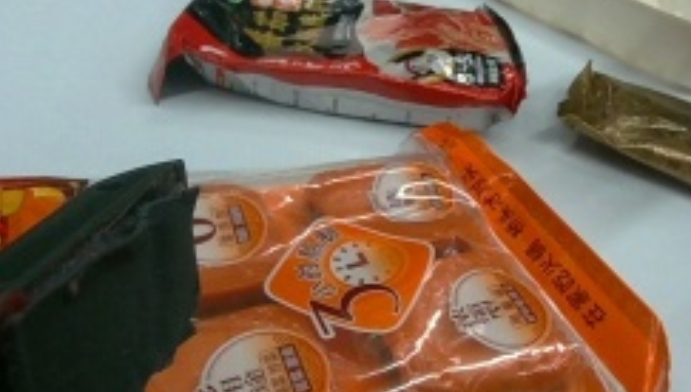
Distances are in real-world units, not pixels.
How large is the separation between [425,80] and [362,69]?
3.5 centimetres

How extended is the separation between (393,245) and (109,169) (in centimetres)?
13.3

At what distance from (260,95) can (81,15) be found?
14.8cm

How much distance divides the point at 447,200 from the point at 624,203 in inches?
4.51

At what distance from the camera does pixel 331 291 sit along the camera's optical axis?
0.204 meters

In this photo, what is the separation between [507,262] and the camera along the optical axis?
22.5cm

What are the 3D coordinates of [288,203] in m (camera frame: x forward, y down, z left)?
(0.242, 0.002, 0.021)

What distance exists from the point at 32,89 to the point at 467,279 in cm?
24.0

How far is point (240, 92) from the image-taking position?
1.138 ft

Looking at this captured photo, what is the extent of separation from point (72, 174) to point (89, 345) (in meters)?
0.221

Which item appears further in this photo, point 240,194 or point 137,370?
point 240,194

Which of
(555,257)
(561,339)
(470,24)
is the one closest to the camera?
(561,339)

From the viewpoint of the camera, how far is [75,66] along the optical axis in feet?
1.142

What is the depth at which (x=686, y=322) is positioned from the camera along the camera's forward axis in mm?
240

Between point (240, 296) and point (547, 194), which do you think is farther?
point (547, 194)

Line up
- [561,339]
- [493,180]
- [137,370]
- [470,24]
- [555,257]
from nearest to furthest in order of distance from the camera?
[137,370] → [561,339] → [555,257] → [493,180] → [470,24]

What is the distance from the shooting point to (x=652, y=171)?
33.1 cm

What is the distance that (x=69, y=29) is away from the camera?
38.3 centimetres

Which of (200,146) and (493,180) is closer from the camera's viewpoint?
(493,180)

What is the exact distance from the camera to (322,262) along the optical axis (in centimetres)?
21.4

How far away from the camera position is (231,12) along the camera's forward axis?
0.386m

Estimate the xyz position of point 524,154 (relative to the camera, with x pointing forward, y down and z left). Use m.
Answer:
(0.329, -0.023, -0.099)

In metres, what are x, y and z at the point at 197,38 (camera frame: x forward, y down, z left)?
(0.334, -0.084, 0.077)
